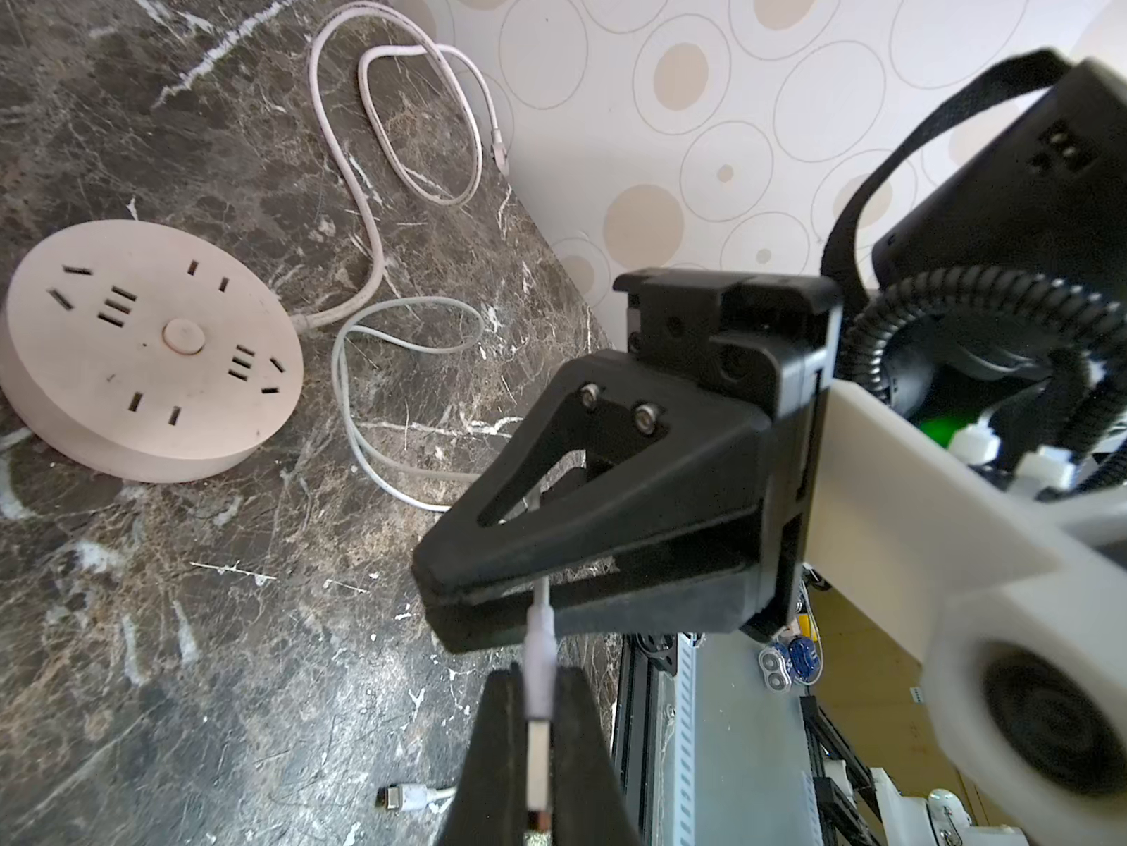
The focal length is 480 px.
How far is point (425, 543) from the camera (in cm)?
10.8
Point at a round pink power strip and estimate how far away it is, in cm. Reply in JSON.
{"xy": [147, 345], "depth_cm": 18.5}
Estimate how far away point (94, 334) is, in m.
0.172
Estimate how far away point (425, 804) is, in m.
0.235
